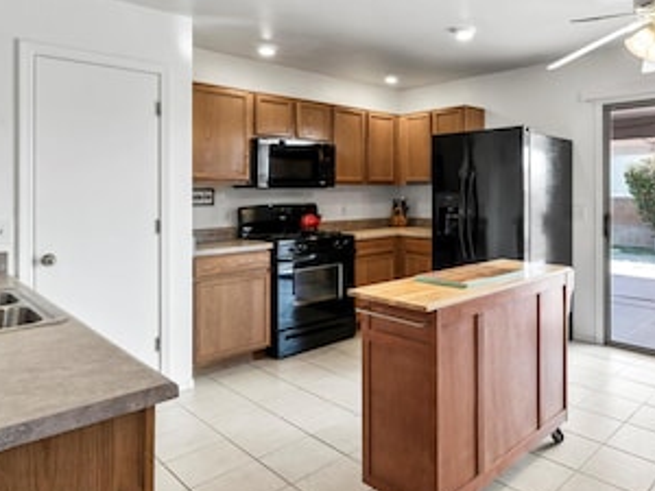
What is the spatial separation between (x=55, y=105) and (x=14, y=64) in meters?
0.26

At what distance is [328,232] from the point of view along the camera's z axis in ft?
16.0

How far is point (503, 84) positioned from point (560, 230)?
153cm

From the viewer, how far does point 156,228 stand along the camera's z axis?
3673mm

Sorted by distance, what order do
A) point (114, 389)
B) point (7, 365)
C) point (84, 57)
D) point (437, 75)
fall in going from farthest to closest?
point (437, 75) → point (84, 57) → point (7, 365) → point (114, 389)

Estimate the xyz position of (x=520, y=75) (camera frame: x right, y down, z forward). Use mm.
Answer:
(1781, -1568, 4360)

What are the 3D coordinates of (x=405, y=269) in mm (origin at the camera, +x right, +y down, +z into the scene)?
(823, 222, 5186)

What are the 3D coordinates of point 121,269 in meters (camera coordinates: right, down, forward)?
(-1.16, 0.11, 3.59)

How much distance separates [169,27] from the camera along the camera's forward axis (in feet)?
11.6

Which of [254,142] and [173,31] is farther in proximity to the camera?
[254,142]

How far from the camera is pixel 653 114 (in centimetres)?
358

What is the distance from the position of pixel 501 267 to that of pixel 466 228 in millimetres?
1546

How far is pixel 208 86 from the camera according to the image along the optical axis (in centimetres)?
418

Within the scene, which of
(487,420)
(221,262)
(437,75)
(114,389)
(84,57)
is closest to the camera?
(114,389)

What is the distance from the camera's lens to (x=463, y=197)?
4.14 metres

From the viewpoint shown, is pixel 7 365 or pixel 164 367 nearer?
pixel 7 365

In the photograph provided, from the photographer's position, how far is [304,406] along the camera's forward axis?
343cm

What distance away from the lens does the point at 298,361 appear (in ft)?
14.1

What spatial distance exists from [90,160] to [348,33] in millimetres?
1794

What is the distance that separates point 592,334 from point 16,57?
4280 mm

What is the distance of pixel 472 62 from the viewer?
14.0 ft

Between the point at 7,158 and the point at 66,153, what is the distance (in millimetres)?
259

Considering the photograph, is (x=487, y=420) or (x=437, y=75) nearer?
(x=487, y=420)
